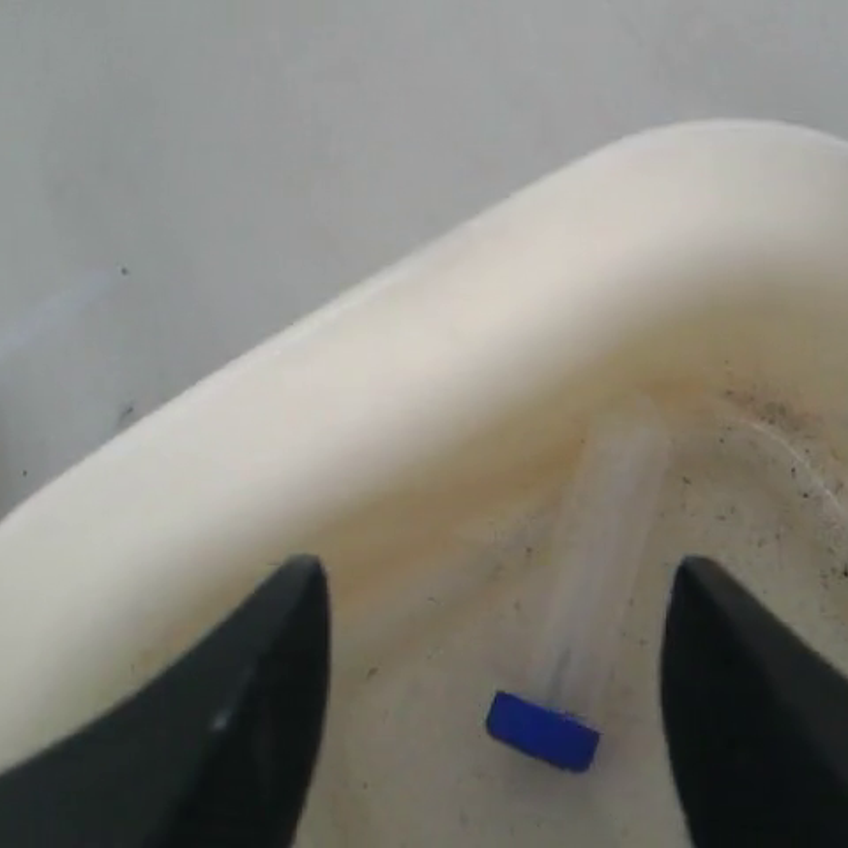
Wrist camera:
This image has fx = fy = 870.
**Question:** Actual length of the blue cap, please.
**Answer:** 3.7 centimetres

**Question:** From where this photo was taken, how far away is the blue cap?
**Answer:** 27.9 centimetres

